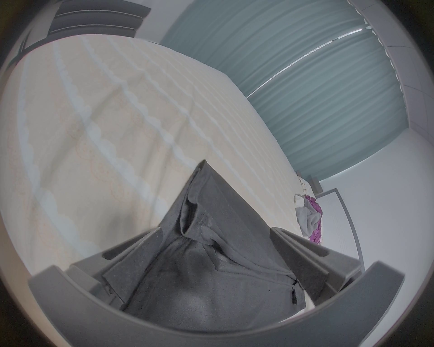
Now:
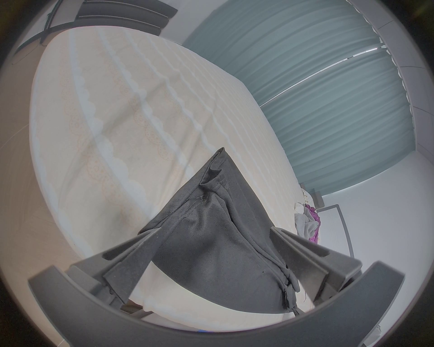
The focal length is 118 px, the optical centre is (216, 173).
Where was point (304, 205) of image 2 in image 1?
[304, 197]
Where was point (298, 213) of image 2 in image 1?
[299, 207]
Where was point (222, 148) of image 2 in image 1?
[204, 161]
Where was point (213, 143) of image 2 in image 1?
[191, 155]
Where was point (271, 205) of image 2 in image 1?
[270, 210]
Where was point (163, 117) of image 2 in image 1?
[116, 136]
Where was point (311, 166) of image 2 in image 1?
[305, 153]
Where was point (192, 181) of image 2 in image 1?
[165, 220]
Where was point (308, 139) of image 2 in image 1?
[300, 125]
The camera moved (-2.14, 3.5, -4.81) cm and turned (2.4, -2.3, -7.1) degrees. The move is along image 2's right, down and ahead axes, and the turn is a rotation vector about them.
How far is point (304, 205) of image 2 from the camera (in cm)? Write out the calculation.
Same point in image 1: (304, 197)
Lens distortion: too large to triangulate
Depth ~ 67.0 cm
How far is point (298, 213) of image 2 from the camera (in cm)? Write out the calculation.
Same point in image 1: (299, 207)
Lens distortion: too large to triangulate
Depth ~ 56.0 cm
